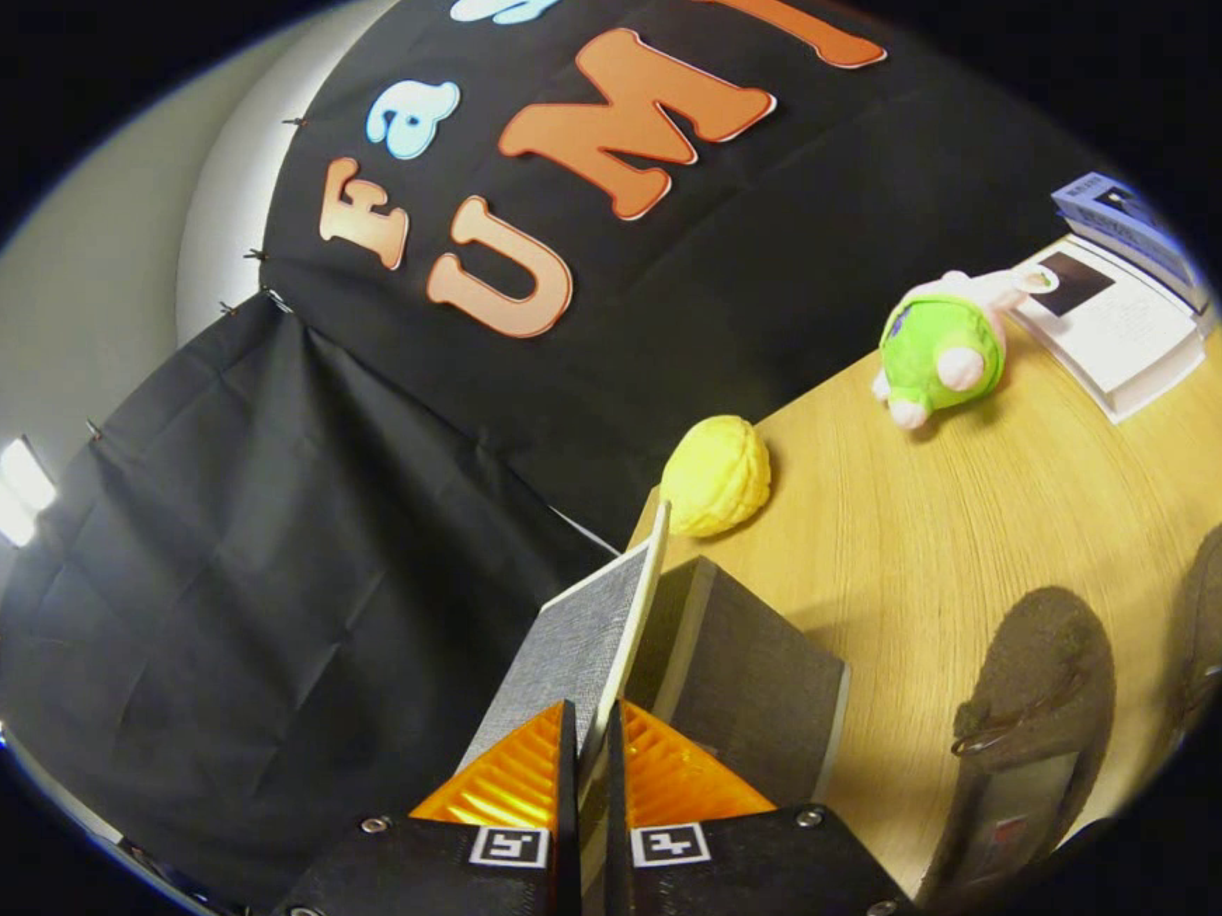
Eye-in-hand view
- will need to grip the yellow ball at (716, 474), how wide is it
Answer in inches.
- 5.6 inches
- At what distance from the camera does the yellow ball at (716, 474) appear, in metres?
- Depth: 0.516 metres.
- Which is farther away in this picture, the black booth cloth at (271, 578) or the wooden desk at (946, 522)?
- Looks like the black booth cloth.
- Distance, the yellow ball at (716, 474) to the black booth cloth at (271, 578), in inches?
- The distance is about 37.1 inches.
